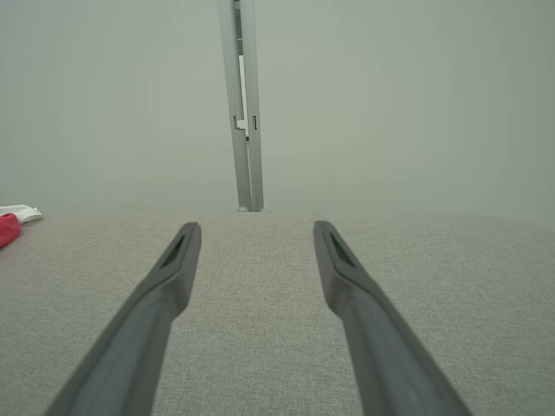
(1) What distance is there between the spot at x=199, y=371 and the spot at x=151, y=367 in cm? A rough figure will do.
Solution: 20
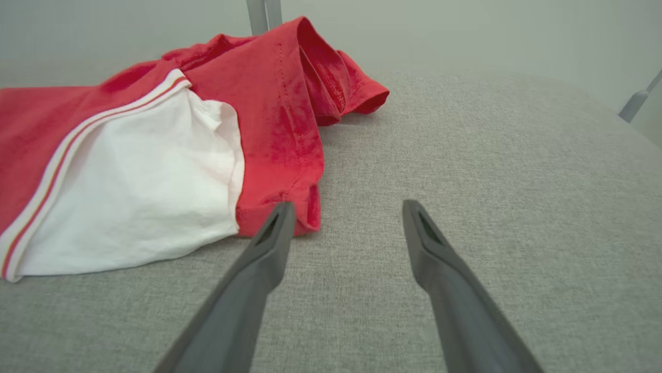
(2) What distance is there between the spot at x=355, y=353 and the spot at x=108, y=12 in cm? A rough figure will do.
Solution: 90
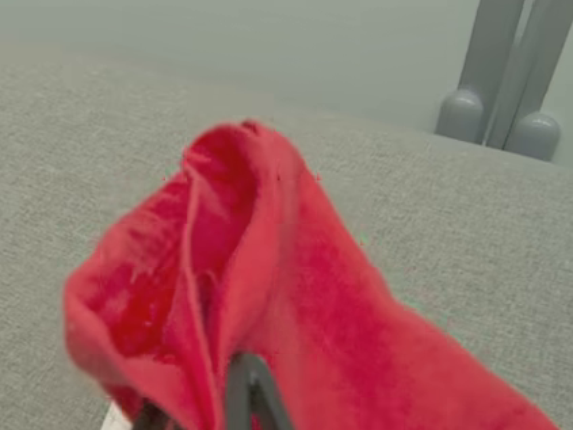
(3) What distance is there between the spot at x=308, y=41 and the spot at x=33, y=33 in cm? A rough figure will do.
Solution: 37
